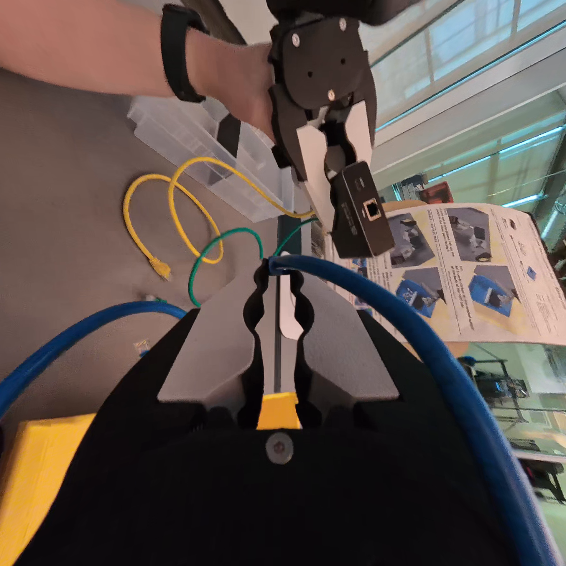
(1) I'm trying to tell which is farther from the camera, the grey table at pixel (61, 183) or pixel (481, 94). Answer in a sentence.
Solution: Pixel (481, 94) is further away.
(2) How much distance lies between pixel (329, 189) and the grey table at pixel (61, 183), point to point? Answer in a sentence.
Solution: I get 29.9 centimeters.
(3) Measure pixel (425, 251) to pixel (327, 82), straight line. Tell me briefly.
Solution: Roughly 38.6 centimeters in a straight line.
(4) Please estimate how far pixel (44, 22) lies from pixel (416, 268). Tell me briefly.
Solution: approx 55.5 centimeters
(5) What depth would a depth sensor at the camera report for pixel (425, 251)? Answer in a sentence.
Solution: The depth is 46.6 centimeters.
